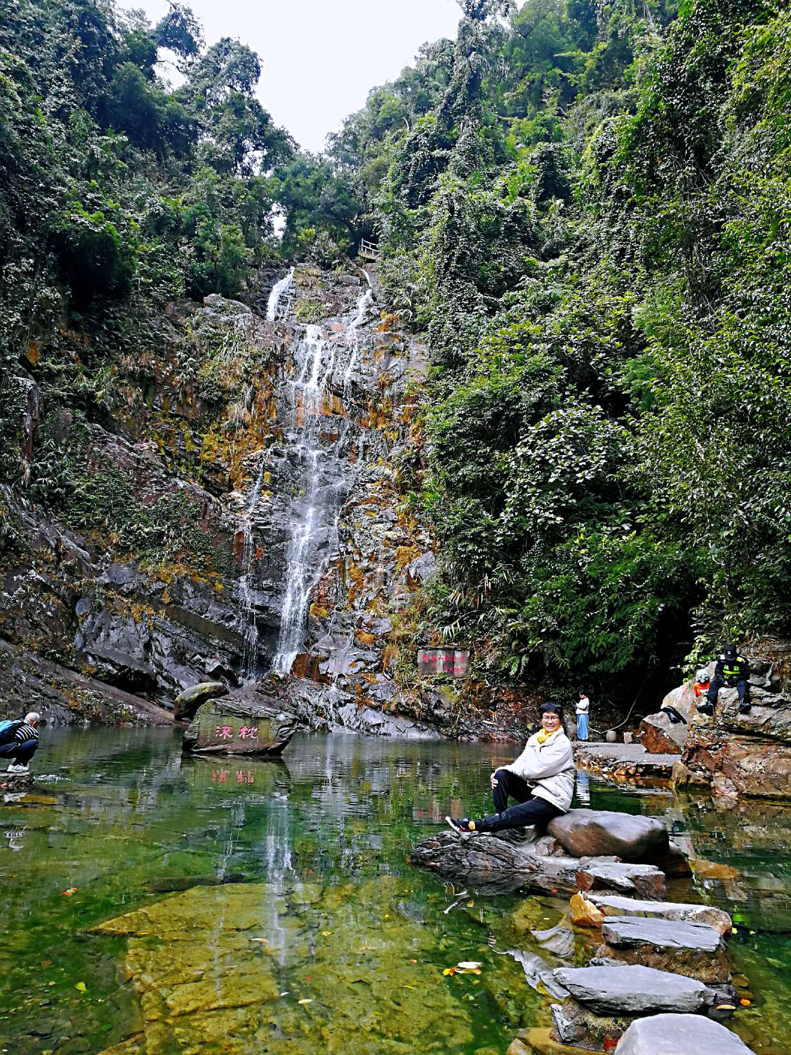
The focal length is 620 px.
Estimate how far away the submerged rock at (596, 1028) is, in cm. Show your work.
Opposite edges: (550, 1007), (624, 1031)
Physical size ≈ 27.0 cm
Size in pixels = √((624 - 550)² + (1031 - 1007)²) = 78 px
Distance = focal length × physical size / size in pixels = 620 × 27.0 / 78 = 214.6 cm
